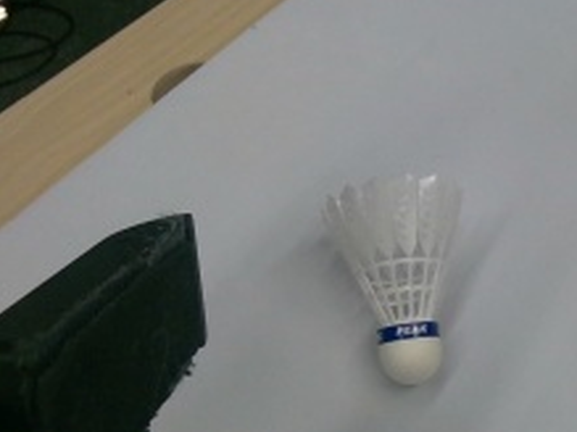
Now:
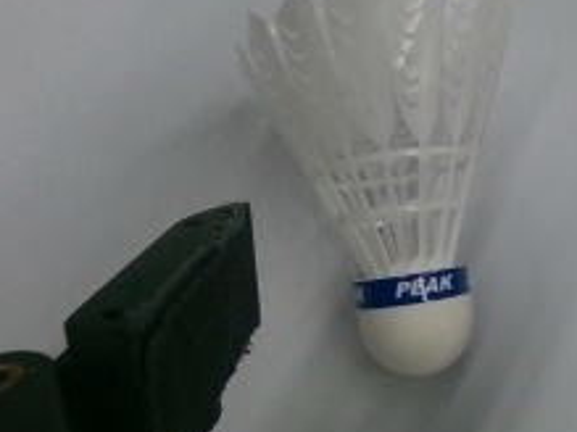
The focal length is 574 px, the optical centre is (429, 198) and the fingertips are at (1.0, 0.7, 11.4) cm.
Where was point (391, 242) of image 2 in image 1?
[395, 308]
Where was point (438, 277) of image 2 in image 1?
[419, 326]
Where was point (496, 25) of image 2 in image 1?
[449, 197]
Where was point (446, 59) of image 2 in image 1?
[420, 214]
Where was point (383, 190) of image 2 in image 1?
[390, 281]
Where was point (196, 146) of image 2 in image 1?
[295, 262]
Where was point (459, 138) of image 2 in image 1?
[429, 253]
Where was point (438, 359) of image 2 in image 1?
[421, 374]
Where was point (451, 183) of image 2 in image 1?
[426, 276]
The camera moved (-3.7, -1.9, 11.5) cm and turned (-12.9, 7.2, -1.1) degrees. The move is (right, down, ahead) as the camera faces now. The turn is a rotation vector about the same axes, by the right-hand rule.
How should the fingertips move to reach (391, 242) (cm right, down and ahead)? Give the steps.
Match in image 1: (395, 308)
Lens distortion: small
Without the rotation = (395, 308) rotated by (12.9, -7.2, 1.1) degrees = (322, 177)
Disparity in x = 322 − 391 = -69 px
Pixels from centre = 322 − 429 = -107 px
Depth = (focal length × move right − pixels from centre × move ahead) ÷ disparity = (574 × (-3.7) − (-107) × 11.5) ÷ (-69) = (-2123.8 − (-1230.5)) ÷ (-69) = -893.3 ÷ (-69) = 12.9 cm
Right of the camera = (x − centre x) × depth ÷ focal length = (391 − 429) × 12.9 ÷ 574 = -0.9 cm
Down from the camera = (y − centre y) × depth ÷ focal length = (242 − 198) × 12.9 ÷ 574 = 1.0 cm
Offset = (right, down, depth) − fingertips = (-0.9, 1.0, 12.9) − (1.0, 0.7, 11.4) = (-1.9, 0.3, 1.5) cm
Is that point where the fingertips would close? maybe
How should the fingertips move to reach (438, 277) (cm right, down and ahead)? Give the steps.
Match in image 1: (419, 326)
Lens distortion: small
Without the rotation = (419, 326) rotated by (12.9, -7.2, 1.1) degrees = (346, 194)
Disparity in x = 346 − 438 = -92 px
Pixels from centre = 346 − 429 = -83 px
Depth = (focal length × move right − pixels from centre × move ahead) ÷ disparity = (574 × (-3.7) − (-83) × 11.5) ÷ (-92) = (-2123.8 − (-954.5)) ÷ (-92) = -1169.3 ÷ (-92) = 12.7 cm
Right of the camera = (x − centre x) × depth ÷ focal length = (438 − 429) × 12.7 ÷ 574 = 0.2 cm
Down from the camera = (y − centre y) × depth ÷ focal length = (277 − 198) × 12.7 ÷ 574 = 1.7 cm
Offset = (right, down, depth) − fingertips = (0.2, 1.7, 12.7) − (1.0, 0.7, 11.4) = (-0.8, 1.0, 1.3) cm
Is that point where the fingertips would close? maybe
